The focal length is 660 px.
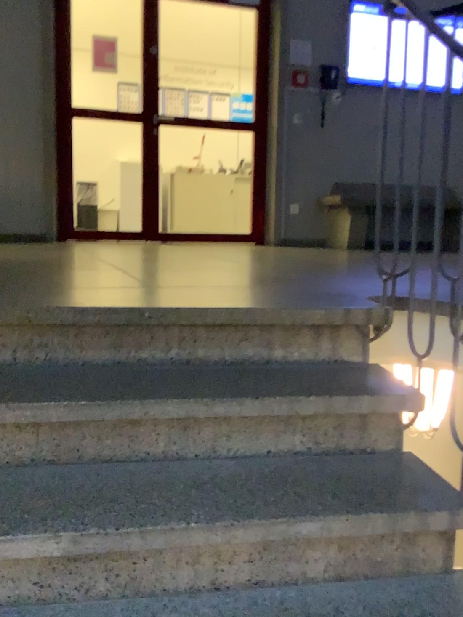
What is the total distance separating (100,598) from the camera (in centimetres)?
133

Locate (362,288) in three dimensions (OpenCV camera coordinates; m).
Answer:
(0.45, -0.07, 2.23)

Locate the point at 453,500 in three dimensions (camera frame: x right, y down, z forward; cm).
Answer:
(49, 43, 146)

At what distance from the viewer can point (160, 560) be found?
1.36 m

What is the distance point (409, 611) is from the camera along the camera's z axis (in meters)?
1.31

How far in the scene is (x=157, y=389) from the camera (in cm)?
165

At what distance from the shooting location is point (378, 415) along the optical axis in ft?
5.46

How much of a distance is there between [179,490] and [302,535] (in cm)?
29

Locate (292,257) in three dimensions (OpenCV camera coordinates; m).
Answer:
(0.31, -0.26, 3.34)

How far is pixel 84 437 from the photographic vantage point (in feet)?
5.29

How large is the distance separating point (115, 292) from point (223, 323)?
394mm

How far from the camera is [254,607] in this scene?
4.30ft

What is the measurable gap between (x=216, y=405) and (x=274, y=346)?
364 millimetres

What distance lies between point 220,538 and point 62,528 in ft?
1.01

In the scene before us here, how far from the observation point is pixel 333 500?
1.43 metres

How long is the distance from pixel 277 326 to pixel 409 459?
0.53 m

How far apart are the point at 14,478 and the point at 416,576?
0.91m

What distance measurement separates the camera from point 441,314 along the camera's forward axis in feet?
6.30
